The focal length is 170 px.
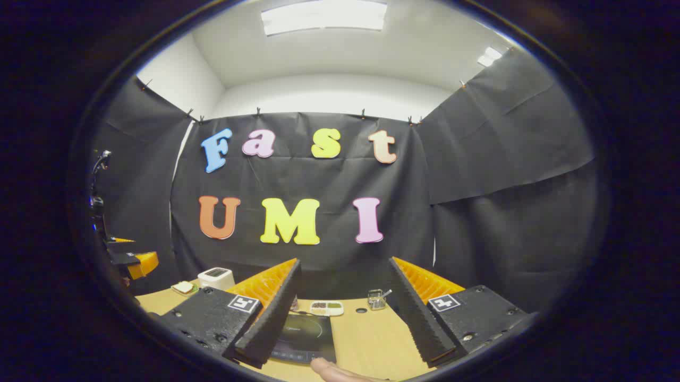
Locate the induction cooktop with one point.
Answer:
(306,335)

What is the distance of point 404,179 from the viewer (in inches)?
43.08

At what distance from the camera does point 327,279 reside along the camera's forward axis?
2.978ft

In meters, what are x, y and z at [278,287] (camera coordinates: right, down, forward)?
(-0.044, 0.075, 0.099)

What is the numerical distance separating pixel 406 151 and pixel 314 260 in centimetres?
103.7

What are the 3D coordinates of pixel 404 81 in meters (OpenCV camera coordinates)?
(1.029, -2.077, 2.023)

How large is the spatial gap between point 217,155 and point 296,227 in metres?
0.88

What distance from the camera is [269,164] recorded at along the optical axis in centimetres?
105.5

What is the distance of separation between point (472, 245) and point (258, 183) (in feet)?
4.33

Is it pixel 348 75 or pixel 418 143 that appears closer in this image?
pixel 418 143

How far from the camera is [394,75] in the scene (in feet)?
6.53

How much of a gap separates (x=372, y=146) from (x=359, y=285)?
106.5cm

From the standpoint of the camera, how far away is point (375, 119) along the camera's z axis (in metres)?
1.26

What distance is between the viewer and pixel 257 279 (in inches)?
3.89

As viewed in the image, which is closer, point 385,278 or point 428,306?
point 428,306

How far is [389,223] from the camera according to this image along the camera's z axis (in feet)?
3.35

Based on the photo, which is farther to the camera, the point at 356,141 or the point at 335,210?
the point at 356,141

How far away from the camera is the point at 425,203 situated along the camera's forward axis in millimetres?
1030
